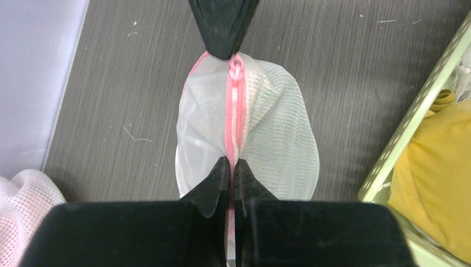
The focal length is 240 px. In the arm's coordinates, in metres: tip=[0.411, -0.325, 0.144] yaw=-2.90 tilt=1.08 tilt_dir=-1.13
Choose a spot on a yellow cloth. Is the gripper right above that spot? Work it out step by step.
Yellow cloth: at (430, 186)
Going straight down, the gripper lands at: (271, 169)
Error right in the image ≈ 0.135 m
Error up in the image ≈ -0.016 m
Image right, in the arm's axes = (cos(yaw), sin(yaw)) = (cos(-2.90), sin(-2.90)) = (-0.971, -0.239)
Image up, in the arm's axes = (-sin(yaw), cos(yaw)) = (0.239, -0.971)
Move = error right · image right + error up · image up = 0.135 · (-0.971, -0.239) + (-0.016) · (0.239, -0.971) = (-0.135, -0.017) m
Target = tip + move = (0.411, -0.325) + (-0.135, -0.017) = (0.276, -0.342) m
Distance to move = √((-0.135)² + (-0.017)²) = 0.136 m
Lined up (within 0.02 m)? 0.136 ≥ 0.02, so no
